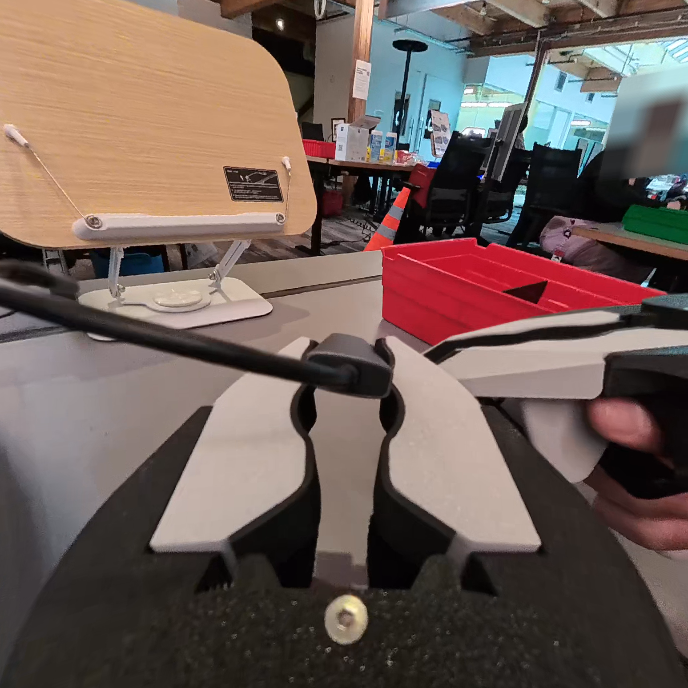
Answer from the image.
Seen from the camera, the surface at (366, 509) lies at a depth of 24.1 cm.
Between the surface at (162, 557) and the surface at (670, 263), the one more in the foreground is the surface at (162, 557).
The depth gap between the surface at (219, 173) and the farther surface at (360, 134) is 229.8 cm.
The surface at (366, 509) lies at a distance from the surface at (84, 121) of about 42.7 cm.
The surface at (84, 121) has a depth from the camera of 35.6 cm.
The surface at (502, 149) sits 176.1 cm from the camera.
